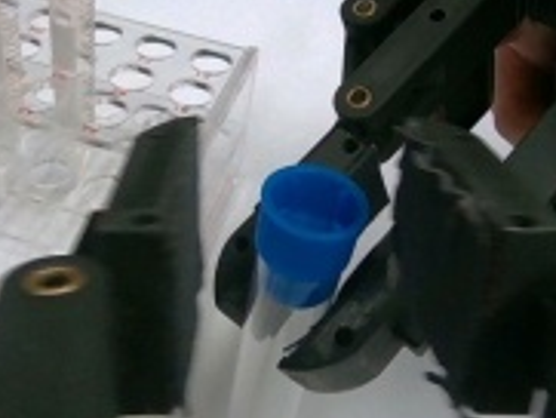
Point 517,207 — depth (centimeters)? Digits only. 7.3
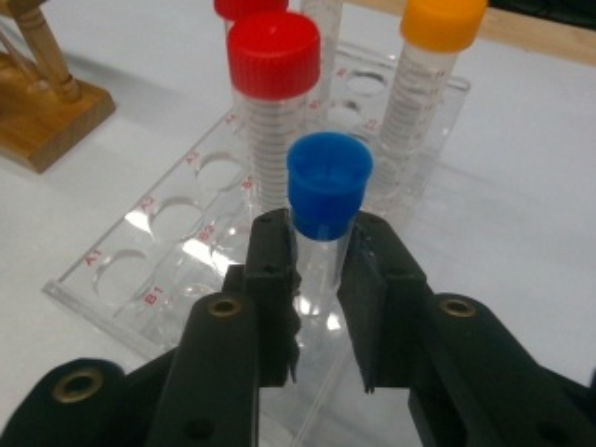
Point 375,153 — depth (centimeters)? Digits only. 14.8
